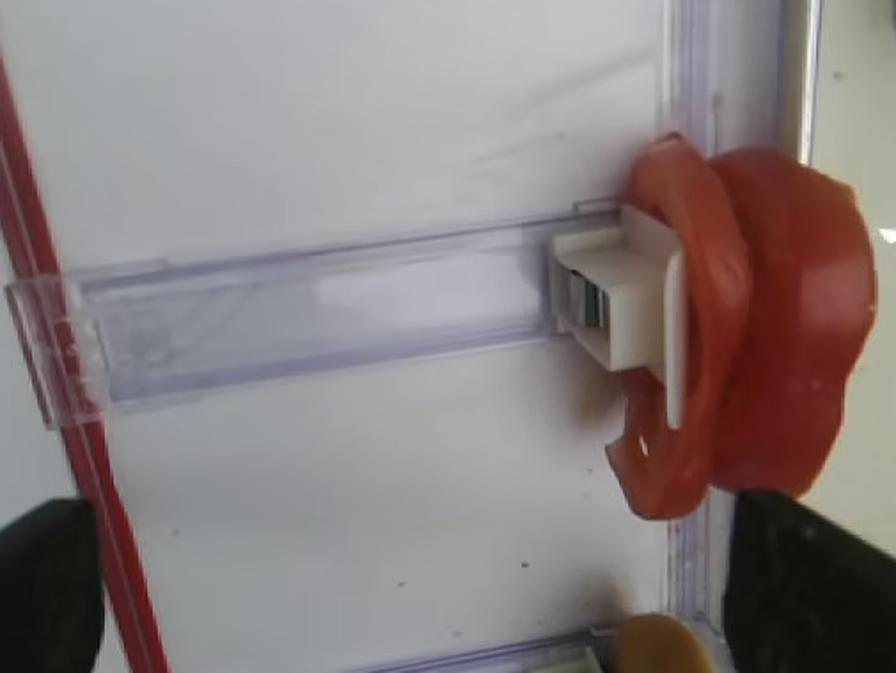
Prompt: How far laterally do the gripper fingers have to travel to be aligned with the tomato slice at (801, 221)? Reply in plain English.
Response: With respect to the gripper tips, the lateral displacement of the tomato slice at (801, 221) is 0.078 m right.

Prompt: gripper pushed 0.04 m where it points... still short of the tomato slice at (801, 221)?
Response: Yes.

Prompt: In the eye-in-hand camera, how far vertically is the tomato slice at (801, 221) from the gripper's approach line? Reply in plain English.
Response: Relative to where the jaws point in the wrist view, the tomato slice at (801, 221) is 0.031 m up.

